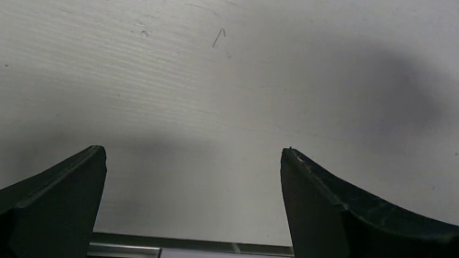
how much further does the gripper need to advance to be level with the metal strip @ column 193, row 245 Around 11 mm forward.
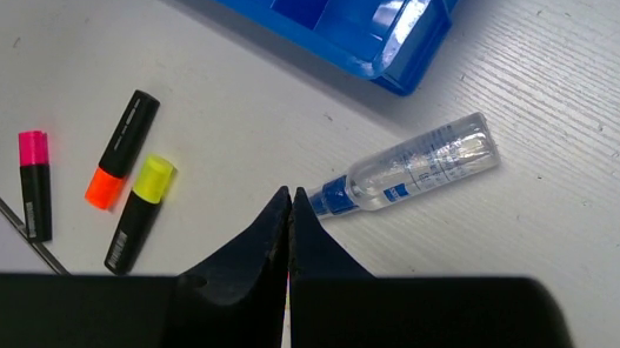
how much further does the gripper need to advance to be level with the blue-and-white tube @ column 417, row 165 Around 79 mm forward.
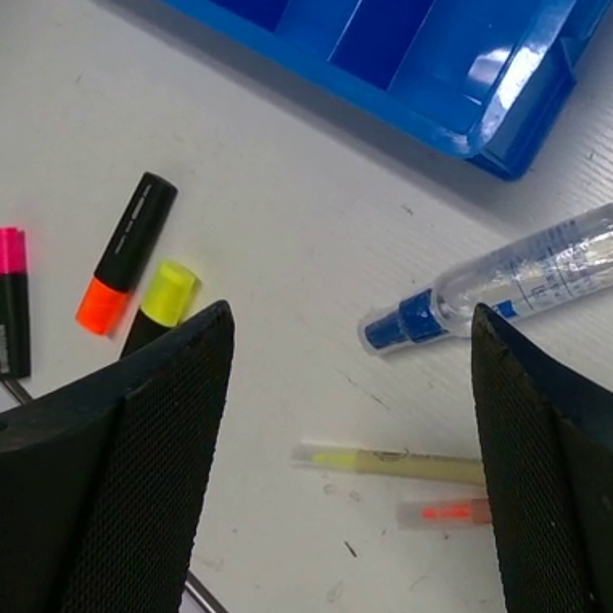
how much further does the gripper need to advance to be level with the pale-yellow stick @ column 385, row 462 Around 35 mm forward.
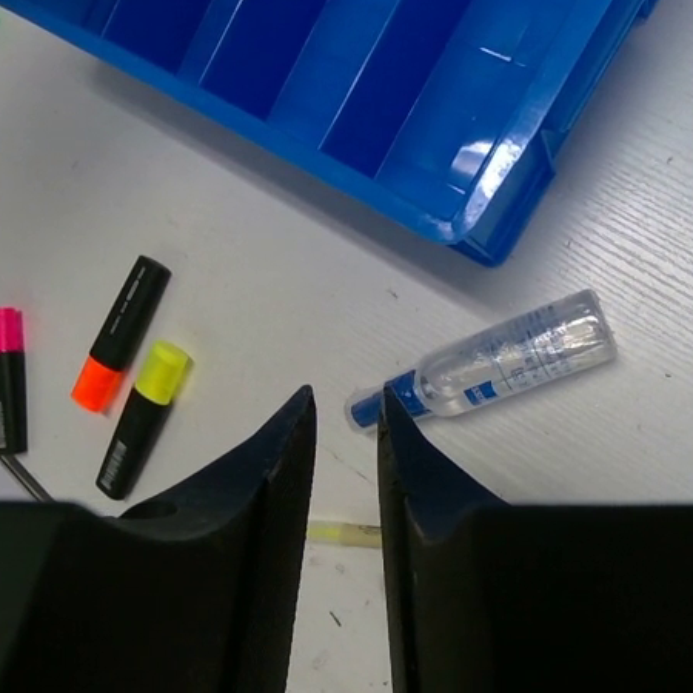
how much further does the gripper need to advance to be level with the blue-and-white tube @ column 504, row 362 Around 78 mm forward.
